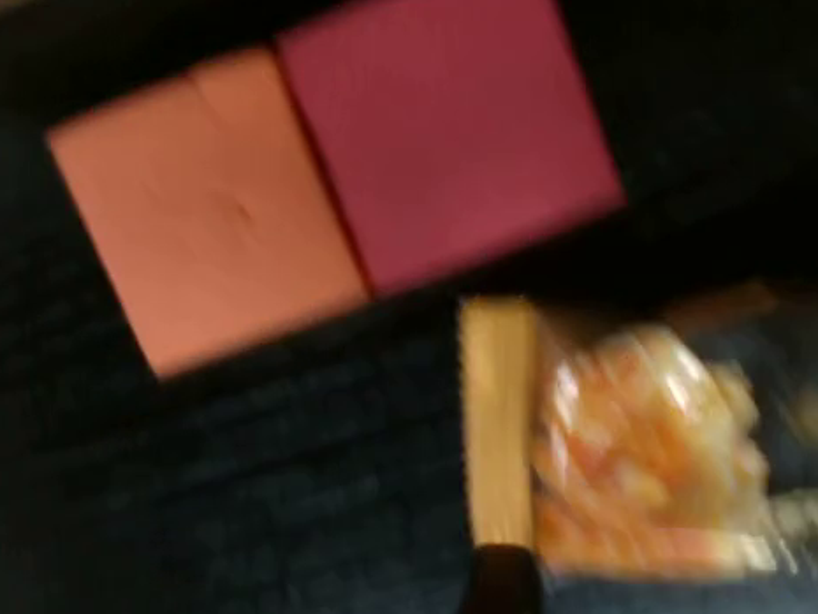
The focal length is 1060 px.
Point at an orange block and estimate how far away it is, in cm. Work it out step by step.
Position in the image: (204, 213)
Endpoints: (156, 87), (257, 340)
Apparent span = sqrt((257 - 156)^2 + (340 - 87)^2) = 272 px
Physical span ≈ 4.0 cm
Depth = focal length * physical span / apparent span = 1060 * 4.0 / 272 = 15.6 cm
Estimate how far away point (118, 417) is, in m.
0.204
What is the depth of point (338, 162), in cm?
15.6
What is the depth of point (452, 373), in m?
0.195
